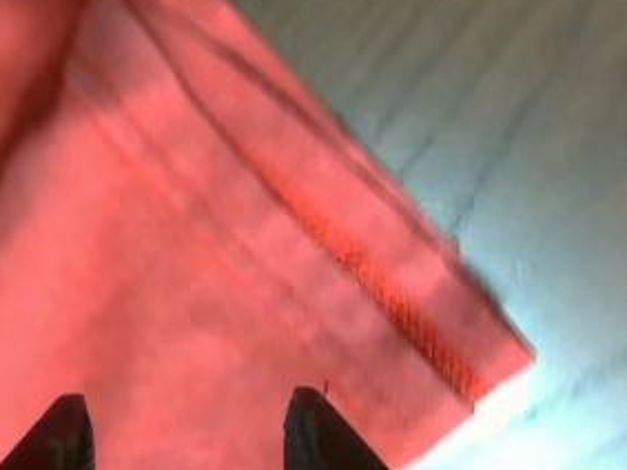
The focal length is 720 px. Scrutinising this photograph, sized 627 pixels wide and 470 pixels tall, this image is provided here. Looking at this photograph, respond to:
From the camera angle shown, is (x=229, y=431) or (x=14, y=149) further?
(x=229, y=431)

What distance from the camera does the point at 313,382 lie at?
18.6 centimetres

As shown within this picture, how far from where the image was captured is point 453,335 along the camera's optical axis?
187mm

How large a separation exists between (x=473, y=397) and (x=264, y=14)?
0.366 ft

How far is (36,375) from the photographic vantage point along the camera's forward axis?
172 mm

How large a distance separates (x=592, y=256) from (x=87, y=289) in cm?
11.9

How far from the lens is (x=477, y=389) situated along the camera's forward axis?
0.640 ft

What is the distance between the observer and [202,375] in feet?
0.59

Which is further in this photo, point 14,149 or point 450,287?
point 450,287

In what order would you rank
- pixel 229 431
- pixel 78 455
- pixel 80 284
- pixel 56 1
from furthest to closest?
1. pixel 229 431
2. pixel 80 284
3. pixel 56 1
4. pixel 78 455

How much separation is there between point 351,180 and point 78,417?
0.10m

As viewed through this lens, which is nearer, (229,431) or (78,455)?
(78,455)

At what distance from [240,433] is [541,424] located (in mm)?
79

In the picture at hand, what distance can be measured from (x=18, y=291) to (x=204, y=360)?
0.05 meters

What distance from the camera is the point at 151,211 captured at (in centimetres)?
15.9

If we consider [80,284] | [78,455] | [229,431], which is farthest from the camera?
[229,431]

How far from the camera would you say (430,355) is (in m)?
0.19

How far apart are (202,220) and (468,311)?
0.07m

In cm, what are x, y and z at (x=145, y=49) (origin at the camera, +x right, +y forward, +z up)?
(-3.5, 14.4, 3.8)

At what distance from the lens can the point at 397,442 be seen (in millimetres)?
199

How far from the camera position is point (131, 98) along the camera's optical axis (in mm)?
148

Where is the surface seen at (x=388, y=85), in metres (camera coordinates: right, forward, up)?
(0.015, 0.157, 0.032)

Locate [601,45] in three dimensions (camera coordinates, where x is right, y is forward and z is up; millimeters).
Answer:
(60, 162, 40)
